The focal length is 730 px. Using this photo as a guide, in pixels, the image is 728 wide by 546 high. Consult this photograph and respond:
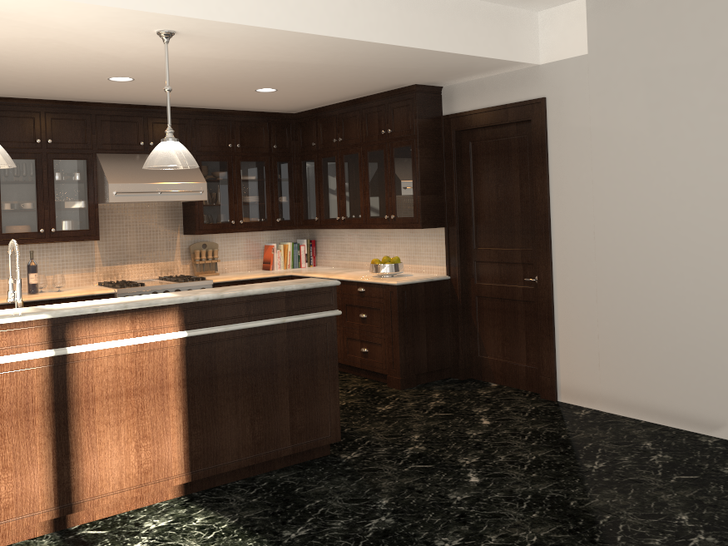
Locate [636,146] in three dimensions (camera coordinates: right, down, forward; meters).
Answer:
(1.87, -0.87, 4.98)

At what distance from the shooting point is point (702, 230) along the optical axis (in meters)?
4.68

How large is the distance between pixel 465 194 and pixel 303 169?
210cm

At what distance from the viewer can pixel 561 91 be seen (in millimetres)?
5429

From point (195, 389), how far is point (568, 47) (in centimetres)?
358

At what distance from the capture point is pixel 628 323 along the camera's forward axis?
17.0 ft

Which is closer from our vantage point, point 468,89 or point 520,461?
point 520,461

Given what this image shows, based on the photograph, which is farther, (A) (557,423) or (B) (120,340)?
(A) (557,423)

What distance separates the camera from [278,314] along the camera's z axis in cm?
435

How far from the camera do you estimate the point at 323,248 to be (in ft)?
26.7

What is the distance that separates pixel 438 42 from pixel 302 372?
7.81 feet

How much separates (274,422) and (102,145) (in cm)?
355

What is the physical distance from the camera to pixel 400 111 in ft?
21.2

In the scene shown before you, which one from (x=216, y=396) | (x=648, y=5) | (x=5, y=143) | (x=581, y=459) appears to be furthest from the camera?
(x=5, y=143)

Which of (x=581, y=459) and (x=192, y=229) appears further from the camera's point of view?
(x=192, y=229)

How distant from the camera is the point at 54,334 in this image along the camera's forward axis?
3.60 m

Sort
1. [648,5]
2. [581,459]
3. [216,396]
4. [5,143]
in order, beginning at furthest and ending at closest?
[5,143] > [648,5] > [581,459] > [216,396]

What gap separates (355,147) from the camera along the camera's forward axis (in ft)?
23.0

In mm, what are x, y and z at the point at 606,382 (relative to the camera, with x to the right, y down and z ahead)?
(1746, 781, 5369)

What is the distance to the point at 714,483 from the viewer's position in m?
4.02

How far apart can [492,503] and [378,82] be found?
360 centimetres

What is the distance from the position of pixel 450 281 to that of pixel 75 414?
3.66m

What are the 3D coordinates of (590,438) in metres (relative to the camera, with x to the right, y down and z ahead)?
(1.46, 1.06, 4.84)
